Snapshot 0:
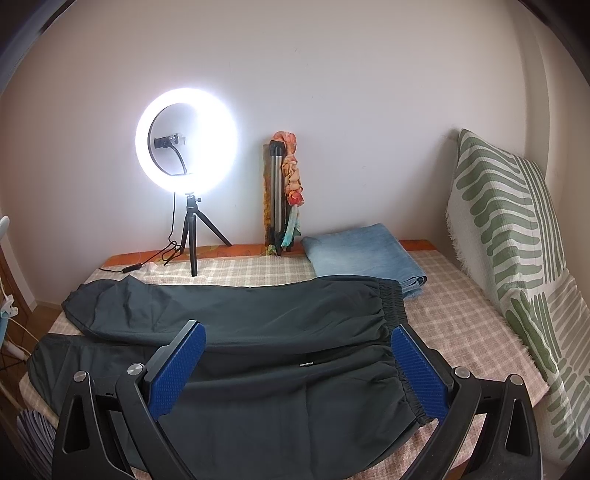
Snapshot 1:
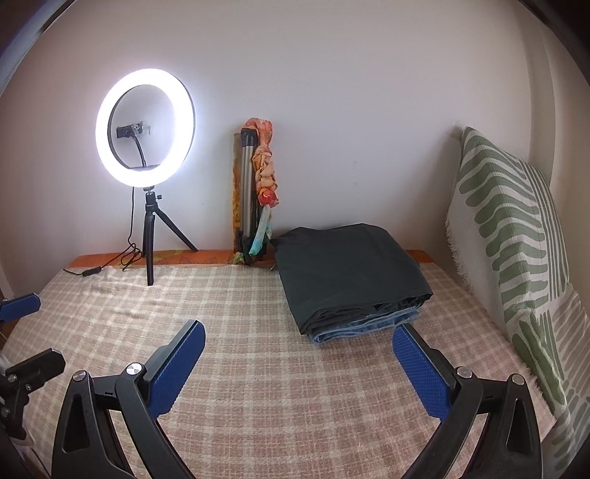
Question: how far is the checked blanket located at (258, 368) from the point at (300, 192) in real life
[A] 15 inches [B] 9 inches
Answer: [A]

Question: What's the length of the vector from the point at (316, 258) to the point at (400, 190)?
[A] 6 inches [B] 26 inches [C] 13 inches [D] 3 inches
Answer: [C]

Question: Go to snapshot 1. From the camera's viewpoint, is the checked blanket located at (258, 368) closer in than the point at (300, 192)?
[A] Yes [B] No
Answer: [A]

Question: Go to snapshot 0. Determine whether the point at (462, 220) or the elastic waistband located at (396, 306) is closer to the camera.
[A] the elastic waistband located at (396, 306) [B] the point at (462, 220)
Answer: [A]

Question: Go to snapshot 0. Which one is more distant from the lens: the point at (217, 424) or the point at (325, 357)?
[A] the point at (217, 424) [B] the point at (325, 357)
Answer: [B]

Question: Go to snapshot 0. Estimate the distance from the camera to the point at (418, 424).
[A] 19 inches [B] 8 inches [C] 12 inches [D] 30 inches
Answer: [B]

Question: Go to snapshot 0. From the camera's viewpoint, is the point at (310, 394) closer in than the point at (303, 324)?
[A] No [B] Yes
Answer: [B]

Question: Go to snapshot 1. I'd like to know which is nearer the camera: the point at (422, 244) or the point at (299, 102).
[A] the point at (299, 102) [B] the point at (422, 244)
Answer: [A]

